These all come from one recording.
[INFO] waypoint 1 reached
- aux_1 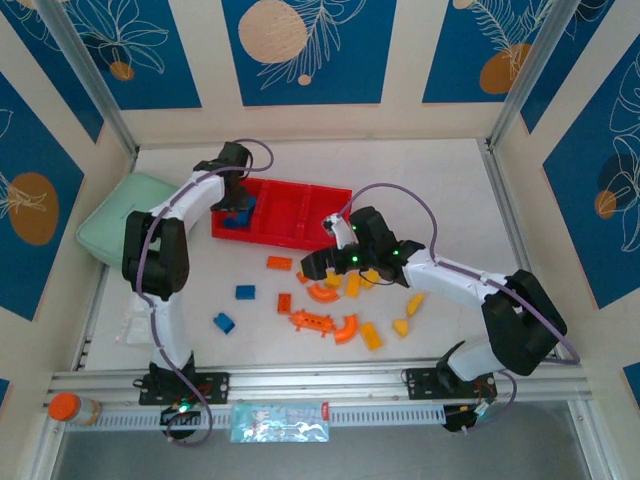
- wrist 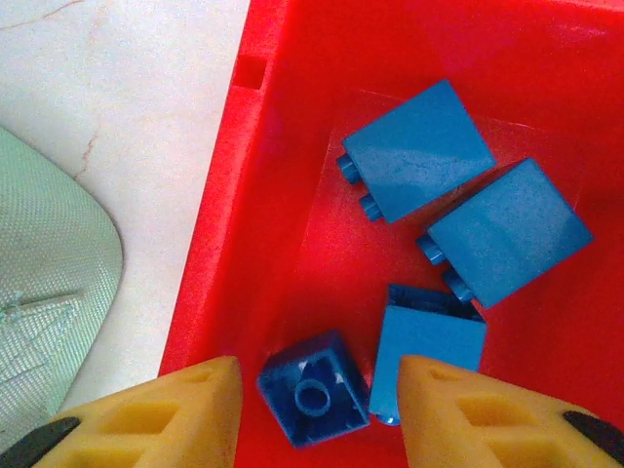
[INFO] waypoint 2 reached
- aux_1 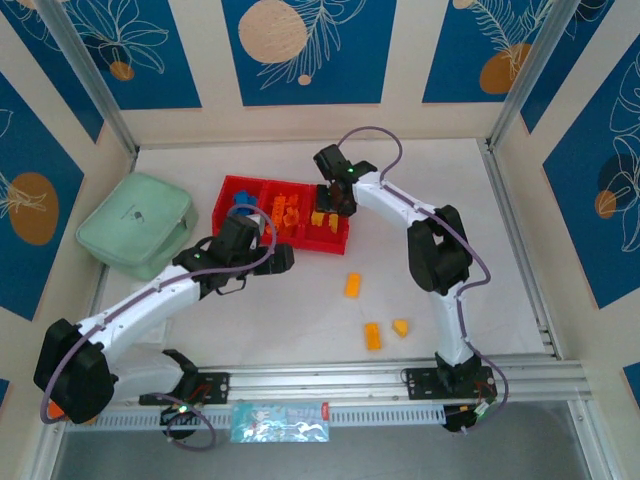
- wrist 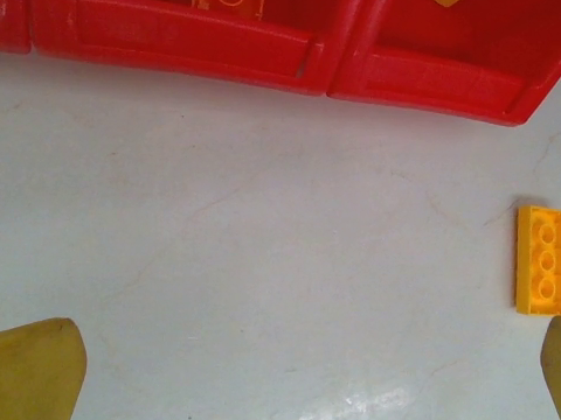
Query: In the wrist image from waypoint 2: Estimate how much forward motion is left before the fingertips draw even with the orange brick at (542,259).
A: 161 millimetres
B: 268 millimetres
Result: A
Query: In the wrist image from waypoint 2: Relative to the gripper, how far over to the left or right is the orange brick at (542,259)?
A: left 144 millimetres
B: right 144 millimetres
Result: B
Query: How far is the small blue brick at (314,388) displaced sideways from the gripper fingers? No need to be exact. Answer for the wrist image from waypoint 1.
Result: Left 1 millimetre
